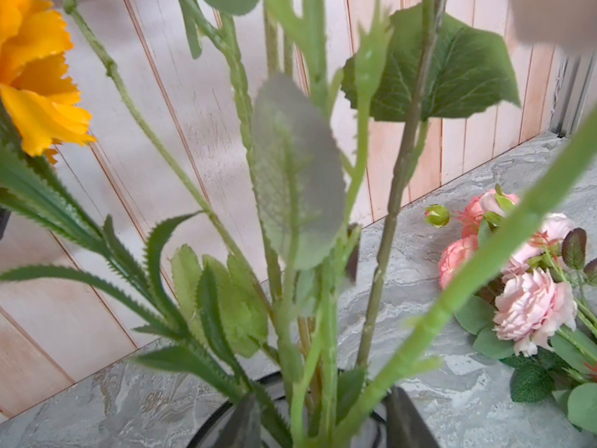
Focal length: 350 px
Is it the surface at column 225, row 430 or the surface at column 467, row 419 that's closer to the camera? Answer in a sentence.
The closer one is the surface at column 225, row 430.
is the surface at column 426, row 194 nearer to camera compared to the surface at column 515, row 292
Answer yes or no.
No.
What's the z-distance of the surface at column 80, row 126 from the camera, in centimeters? Round it. Answer in a sentence.
The camera is 11 centimeters from the surface at column 80, row 126.
Work out how far the surface at column 544, row 439 is from the camera's viewpoint. In centimeters, please. Round it. Answer in a sentence.
The camera is 29 centimeters from the surface at column 544, row 439.
Depth estimate for the surface at column 102, row 379, please. In centimeters, please. Round it. Answer in a sentence.
It's 42 centimeters away.
Between the surface at column 102, row 379 and the surface at column 225, row 430, how far is it, in centimeters? Round it. Tell me briefly.
Looks like 41 centimeters.
